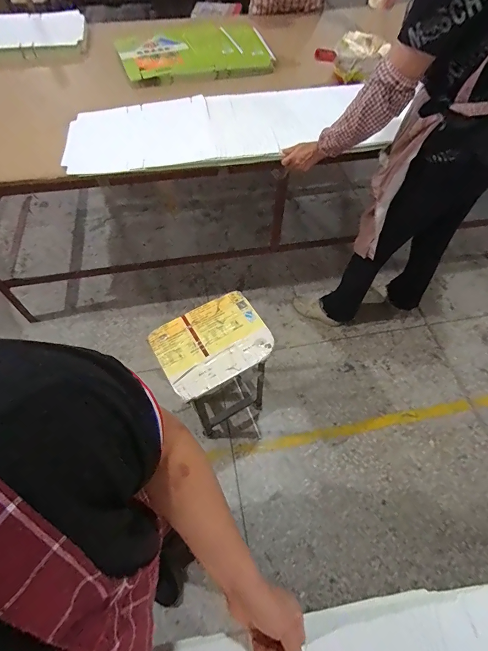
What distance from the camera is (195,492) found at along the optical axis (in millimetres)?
370

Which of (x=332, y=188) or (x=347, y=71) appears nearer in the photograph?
(x=347, y=71)

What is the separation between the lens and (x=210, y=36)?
4.795 feet

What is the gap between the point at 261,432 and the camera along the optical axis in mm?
1365

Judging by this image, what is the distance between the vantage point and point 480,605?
48.9 centimetres

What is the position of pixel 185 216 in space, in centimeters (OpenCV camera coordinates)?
(-35.2, -66.2, 205.1)

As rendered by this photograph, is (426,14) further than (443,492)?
No

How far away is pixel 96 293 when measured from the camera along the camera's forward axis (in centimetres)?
178.4

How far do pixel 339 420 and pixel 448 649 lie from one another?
3.103 ft

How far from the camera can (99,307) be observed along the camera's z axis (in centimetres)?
175.8

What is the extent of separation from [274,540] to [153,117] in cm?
158.8

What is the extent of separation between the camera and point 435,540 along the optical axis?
1178 mm

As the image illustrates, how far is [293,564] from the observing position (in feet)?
3.720

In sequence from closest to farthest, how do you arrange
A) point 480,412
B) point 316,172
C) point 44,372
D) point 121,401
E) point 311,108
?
point 44,372, point 121,401, point 311,108, point 480,412, point 316,172

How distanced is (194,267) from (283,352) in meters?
0.661

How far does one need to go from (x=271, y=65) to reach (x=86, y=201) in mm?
1289

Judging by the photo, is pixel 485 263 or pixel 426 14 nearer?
pixel 426 14

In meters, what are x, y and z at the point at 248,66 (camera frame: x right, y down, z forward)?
(0.019, -1.063, 1.392)

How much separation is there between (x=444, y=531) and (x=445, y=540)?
2.8 cm

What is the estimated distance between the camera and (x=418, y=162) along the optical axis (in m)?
0.895

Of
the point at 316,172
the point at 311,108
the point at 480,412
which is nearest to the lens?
the point at 311,108

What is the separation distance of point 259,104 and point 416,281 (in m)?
0.992

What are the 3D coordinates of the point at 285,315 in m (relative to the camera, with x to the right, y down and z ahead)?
(0.206, -0.050, 1.677)
